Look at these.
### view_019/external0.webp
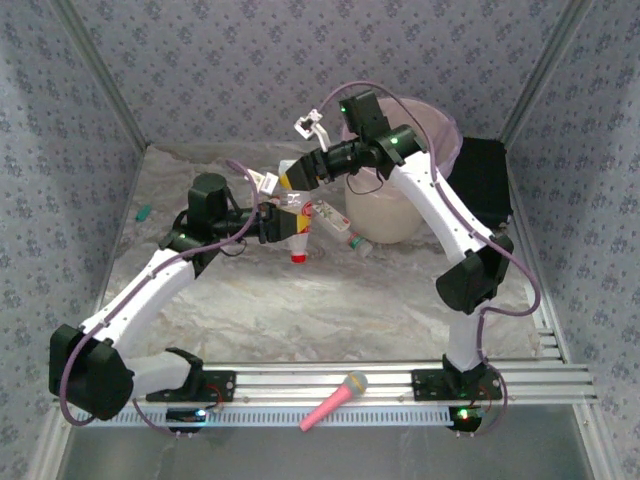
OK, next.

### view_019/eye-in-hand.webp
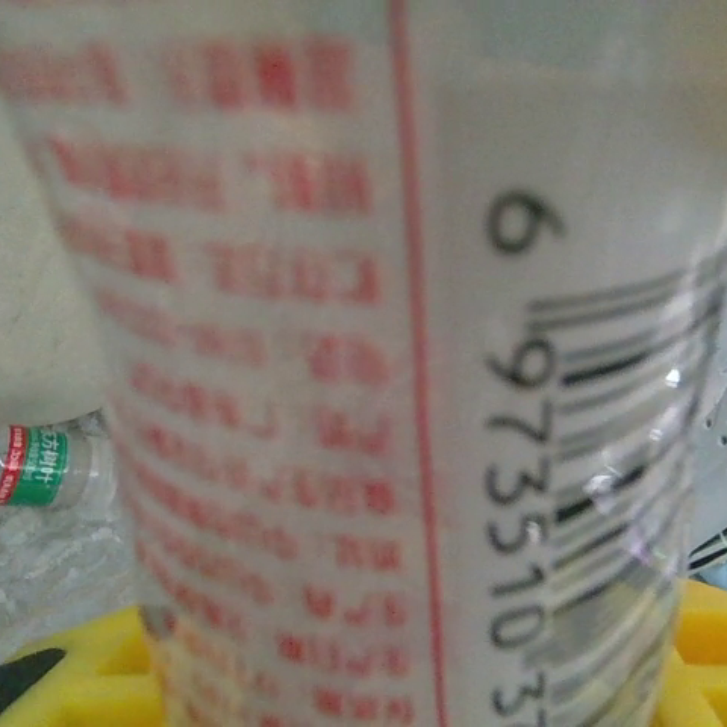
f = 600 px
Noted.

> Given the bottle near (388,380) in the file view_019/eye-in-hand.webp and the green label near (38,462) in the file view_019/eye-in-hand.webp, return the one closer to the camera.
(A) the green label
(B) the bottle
B
